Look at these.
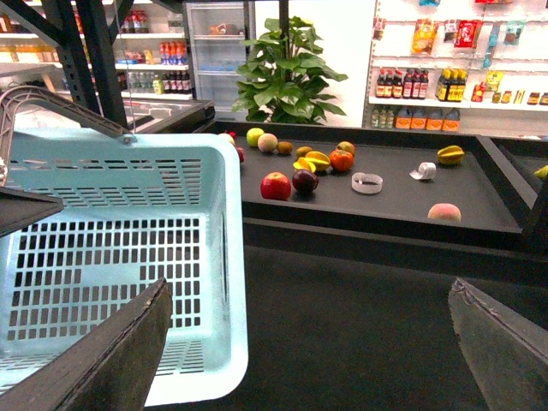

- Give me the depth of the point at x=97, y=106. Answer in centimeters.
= 84.0
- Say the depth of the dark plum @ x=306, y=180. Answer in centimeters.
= 109.2
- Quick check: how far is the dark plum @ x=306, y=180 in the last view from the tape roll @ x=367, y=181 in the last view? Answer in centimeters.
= 21.7
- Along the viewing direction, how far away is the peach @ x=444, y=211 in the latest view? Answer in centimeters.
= 91.1
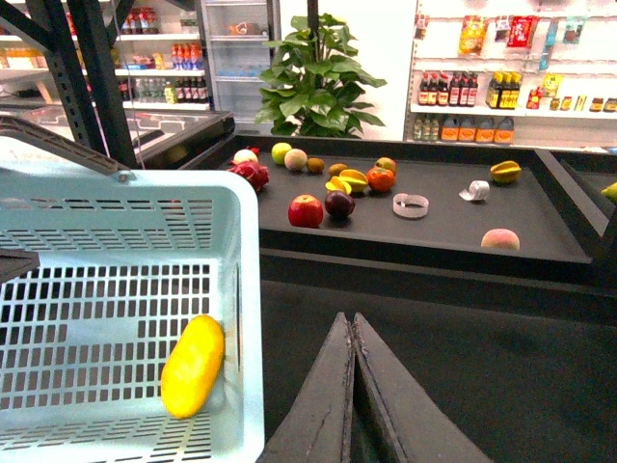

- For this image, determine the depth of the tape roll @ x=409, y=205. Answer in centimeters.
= 111.2
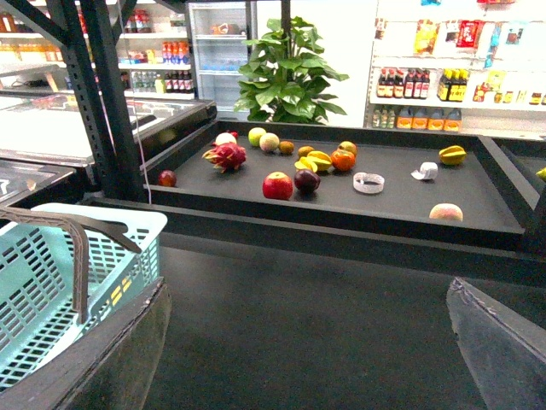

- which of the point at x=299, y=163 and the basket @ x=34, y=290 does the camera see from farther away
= point at x=299, y=163
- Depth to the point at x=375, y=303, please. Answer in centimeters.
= 68.2
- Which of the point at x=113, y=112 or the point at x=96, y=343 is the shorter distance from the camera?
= point at x=96, y=343
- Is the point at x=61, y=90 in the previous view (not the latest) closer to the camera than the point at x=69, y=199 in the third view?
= yes
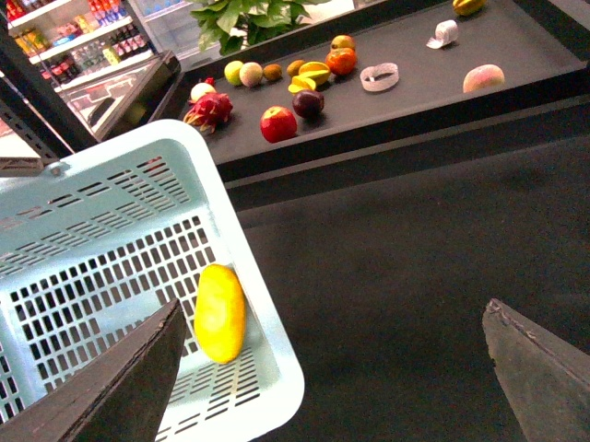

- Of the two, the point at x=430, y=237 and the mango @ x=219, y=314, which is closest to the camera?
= mango @ x=219, y=314
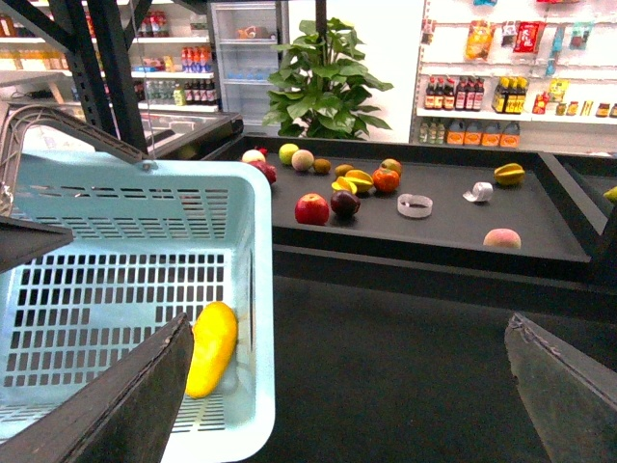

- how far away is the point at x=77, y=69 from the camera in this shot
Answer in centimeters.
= 77.2
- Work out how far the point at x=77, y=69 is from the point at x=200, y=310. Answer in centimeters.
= 59.0
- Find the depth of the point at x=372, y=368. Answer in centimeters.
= 63.5
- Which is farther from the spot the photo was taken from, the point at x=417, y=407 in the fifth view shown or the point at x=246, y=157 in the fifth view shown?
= point at x=246, y=157 in the fifth view shown
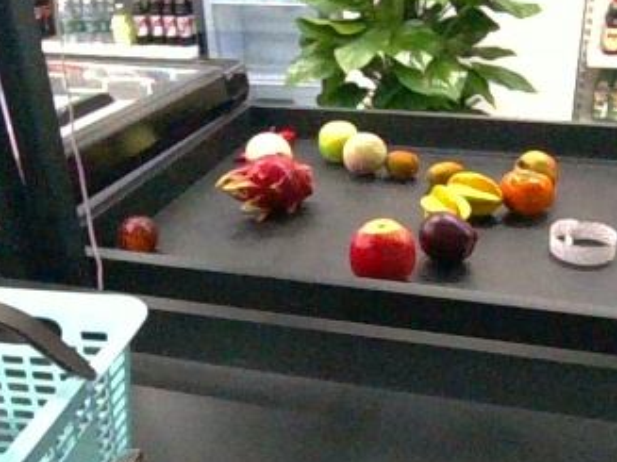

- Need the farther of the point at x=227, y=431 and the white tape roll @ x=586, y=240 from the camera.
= white tape roll @ x=586, y=240
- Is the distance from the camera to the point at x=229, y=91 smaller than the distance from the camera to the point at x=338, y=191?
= no
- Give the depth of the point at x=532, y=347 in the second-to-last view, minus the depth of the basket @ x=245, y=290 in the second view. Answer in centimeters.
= -26.9
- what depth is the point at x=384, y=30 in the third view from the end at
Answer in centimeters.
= 119.0
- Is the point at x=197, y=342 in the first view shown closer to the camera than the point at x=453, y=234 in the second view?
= yes
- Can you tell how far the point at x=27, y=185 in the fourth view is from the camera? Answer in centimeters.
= 29.7
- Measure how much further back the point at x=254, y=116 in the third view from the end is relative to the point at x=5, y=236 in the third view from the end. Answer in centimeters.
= 72.3
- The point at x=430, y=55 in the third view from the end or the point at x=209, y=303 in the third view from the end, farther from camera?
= point at x=430, y=55 in the third view from the end
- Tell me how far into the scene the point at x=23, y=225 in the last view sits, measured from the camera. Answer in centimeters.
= 98.0
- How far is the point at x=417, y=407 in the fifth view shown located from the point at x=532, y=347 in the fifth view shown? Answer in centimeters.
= 55.0
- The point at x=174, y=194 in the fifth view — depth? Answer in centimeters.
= 43.0
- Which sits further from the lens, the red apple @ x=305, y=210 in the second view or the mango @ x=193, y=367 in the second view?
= red apple
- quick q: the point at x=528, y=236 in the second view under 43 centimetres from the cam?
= no
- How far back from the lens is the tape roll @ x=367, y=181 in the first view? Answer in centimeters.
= 114.3
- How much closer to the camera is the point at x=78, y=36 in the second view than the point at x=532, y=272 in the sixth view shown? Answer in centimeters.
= 32.2
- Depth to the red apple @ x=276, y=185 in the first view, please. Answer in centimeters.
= 103.6
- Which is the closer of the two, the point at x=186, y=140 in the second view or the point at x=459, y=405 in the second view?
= point at x=459, y=405 in the second view
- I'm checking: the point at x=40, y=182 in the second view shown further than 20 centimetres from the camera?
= yes
